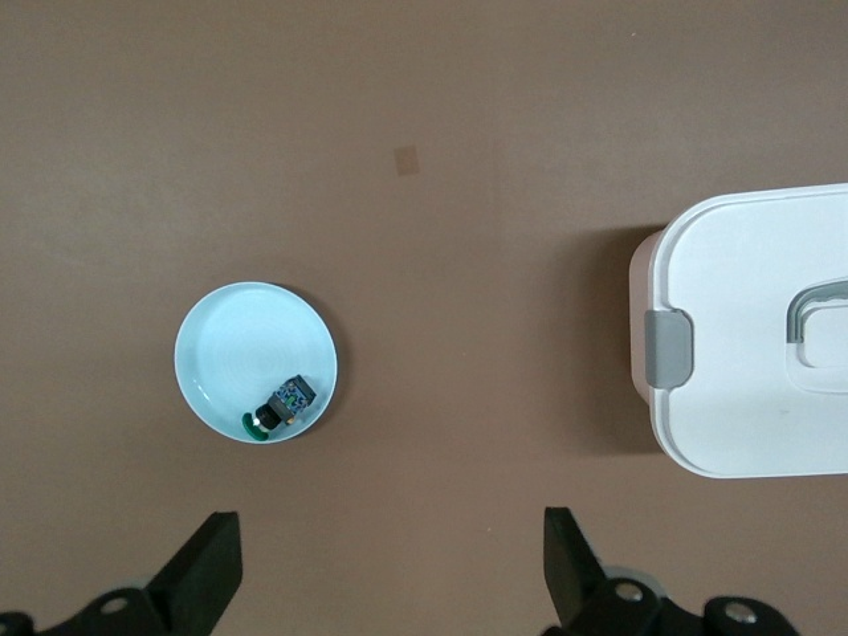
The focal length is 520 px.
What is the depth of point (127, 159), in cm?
56.1
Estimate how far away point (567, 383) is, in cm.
57.7
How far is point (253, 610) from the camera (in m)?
0.636
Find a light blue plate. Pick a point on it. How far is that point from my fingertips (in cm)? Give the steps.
Where the fingertips would meet: pixel (395, 517), depth ≈ 16.4 cm
Light blue plate: pixel (252, 334), depth ≈ 58.0 cm
Forward = object depth - fingertip depth = 58.0 - 16.4 = 41.6 cm
Right of the fingertips ≈ -18.8 cm
Down from the fingertips ≈ -5.0 cm
Distance = sqrt(forward^2 + right^2 + down^2) = sqrt(41.6^2 + (-18.8)^2 + (-5.0)^2) = 45.9 cm
